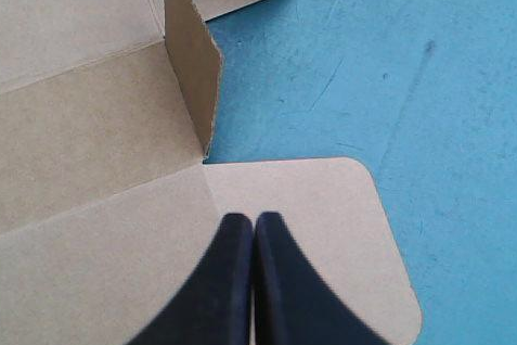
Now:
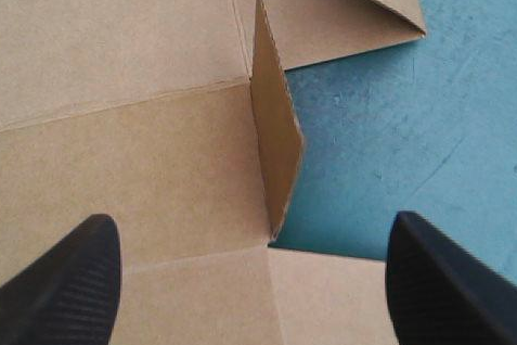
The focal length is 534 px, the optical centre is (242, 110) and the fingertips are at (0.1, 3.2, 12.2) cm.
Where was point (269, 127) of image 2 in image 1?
[188, 64]
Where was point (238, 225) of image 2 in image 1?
[175, 152]
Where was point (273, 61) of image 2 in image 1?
[186, 2]
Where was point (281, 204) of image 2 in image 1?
[208, 121]
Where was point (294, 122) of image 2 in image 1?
[211, 42]
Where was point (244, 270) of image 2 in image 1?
[186, 186]
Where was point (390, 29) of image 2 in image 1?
out of view
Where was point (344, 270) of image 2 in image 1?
[266, 171]
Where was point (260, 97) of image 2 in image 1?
[176, 41]
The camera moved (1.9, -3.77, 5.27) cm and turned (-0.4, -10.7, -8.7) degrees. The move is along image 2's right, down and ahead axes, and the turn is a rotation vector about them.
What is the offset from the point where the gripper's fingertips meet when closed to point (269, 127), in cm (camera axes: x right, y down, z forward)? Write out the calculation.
Match in image 1: (188, 64)
Lens distortion: small
Corrected for the turn = (188, 64) rotated by (0.4, 10.7, 8.7) degrees = (296, 60)
Shift in y = 60 - 127 = -67 px
Pixels from centre = 60 - 110 = -50 px
Depth = (focal length * move down - pixels from centre * move ahead) / shift = (534 * (-3.77) - (-50) * 5.27) / (-67) = (-2013.18 - (-263.5)) / (-67) = -1749.68 / (-67) = 26.1 cm
Right of the camera = (x - centre x) * depth / focal length = (269 - 242) * 26.1 / 534 = 1.3 cm
Down from the camera = (y - centre y) * depth / focal length = (127 - 110) * 26.1 / 534 = 0.8 cm
Offset = (right, down, depth) - fingertips = (1.3, 0.8, 26.1) - (0.1, 3.2, 12.2) = (1.2, -2.4, 13.9) cm
Is that point where the fingertips would close? no
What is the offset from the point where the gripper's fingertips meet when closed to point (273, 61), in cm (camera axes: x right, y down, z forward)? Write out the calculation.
Match in image 1: (186, 2)
Lens distortion: small
Corrected for the turn = (186, 2) rotated by (0.4, 10.7, 8.7) degrees = (303, -2)
Shift in y = -2 - 61 = -63 px
Pixels from centre = -2 - 110 = -112 px
Depth = (focal length * move down - pixels from centre * move ahead) / shift = (534 * (-3.77) - (-112) * 5.27) / (-63) = (-2013.18 - (-590.24)) / (-63) = -1422.94 / (-63) = 22.6 cm
Right of the camera = (x - centre x) * depth / focal length = (273 - 242) * 22.6 / 534 = 1.3 cm
Down from the camera = (y - centre y) * depth / focal length = (61 - 110) * 22.6 / 534 = -2.1 cm
Offset = (right, down, depth) - fingertips = (1.3, -2.1, 22.6) - (0.1, 3.2, 12.2) = (1.2, -5.3, 10.4) cm
Is that point where the fingertips would close? no
